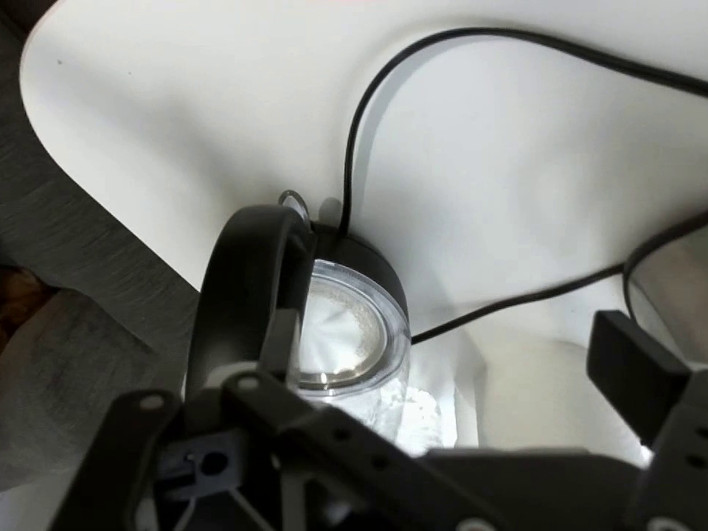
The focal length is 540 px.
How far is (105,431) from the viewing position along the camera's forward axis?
0.10m

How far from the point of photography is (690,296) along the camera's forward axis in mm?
327

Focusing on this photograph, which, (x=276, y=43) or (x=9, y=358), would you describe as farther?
(x=9, y=358)

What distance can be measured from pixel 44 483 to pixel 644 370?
74.65 inches

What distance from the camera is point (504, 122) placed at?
0.34m

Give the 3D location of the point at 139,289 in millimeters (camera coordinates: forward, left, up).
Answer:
(935, 373, -42)

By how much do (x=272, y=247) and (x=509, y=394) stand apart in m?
0.29

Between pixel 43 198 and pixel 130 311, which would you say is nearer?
pixel 43 198

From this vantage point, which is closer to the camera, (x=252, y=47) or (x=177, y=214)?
(x=252, y=47)

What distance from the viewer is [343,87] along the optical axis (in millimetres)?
330

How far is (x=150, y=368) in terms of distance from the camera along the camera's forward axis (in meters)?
1.03

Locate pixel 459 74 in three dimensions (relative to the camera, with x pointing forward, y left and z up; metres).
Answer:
(0.319, -0.062, 0.112)

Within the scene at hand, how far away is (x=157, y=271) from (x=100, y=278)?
0.320 feet

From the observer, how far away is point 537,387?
440 millimetres

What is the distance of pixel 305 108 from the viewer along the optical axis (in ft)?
1.12

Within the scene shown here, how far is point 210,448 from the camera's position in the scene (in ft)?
0.37

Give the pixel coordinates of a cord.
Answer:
[348,172]

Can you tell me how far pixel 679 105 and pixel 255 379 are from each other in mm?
315
